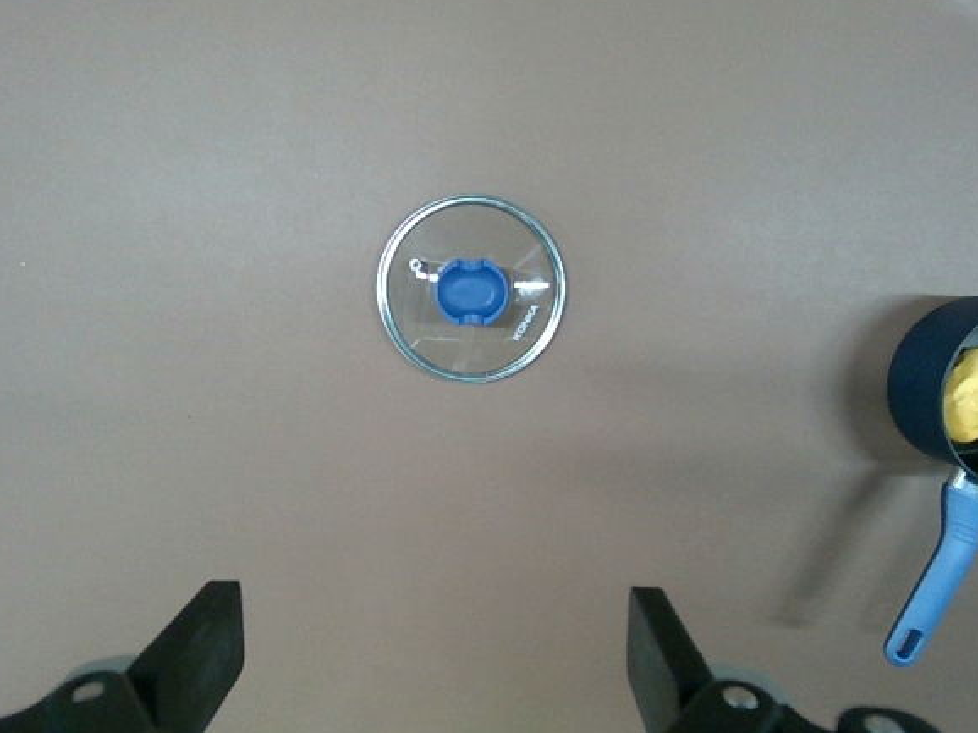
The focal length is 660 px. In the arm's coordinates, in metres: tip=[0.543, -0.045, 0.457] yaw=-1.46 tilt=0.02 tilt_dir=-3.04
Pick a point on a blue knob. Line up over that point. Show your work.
Blue knob: pixel (474, 285)
Spot straight below the gripper: (467, 387)
Gap right in the picture ≈ 0.010 m
Gap up in the picture ≈ 0.095 m
Picture right, in the arm's axes = (cos(yaw), sin(yaw)) = (cos(-1.46), sin(-1.46)) = (0.111, -0.994)
Picture up, in the arm's axes = (-sin(yaw), cos(yaw)) = (0.994, 0.111)
Move = gap right × picture right + gap up × picture up = 0.010 × (0.111, -0.994) + 0.095 × (0.994, 0.111) = (0.096, 0.001) m
New position = tip + move = (0.543, -0.045) + (0.096, 0.001) = (0.639, -0.044) m
Distance to move = √(0.096² + 0.001²) = 0.096 m
Lined up to begin with (within 0.02 m)? 0.096 ≥ 0.02, so no
